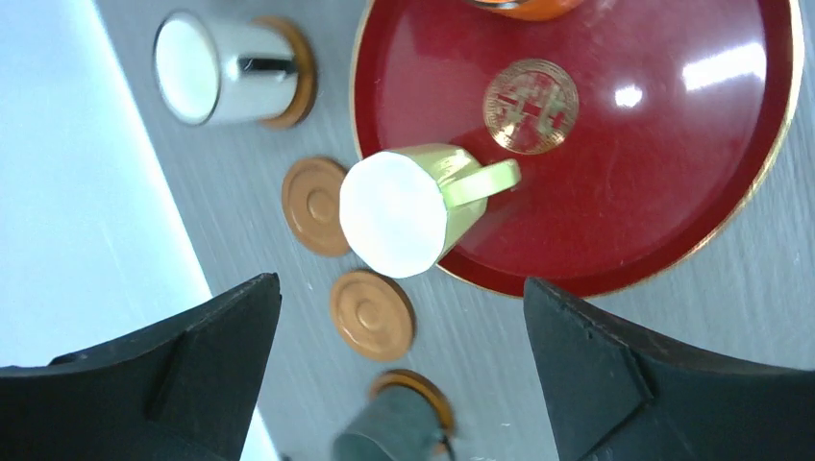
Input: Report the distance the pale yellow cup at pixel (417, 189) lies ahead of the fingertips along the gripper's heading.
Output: 10.2 cm
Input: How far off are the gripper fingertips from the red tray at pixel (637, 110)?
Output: 23.1 cm
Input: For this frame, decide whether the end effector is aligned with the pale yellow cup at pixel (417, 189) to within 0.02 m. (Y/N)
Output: N
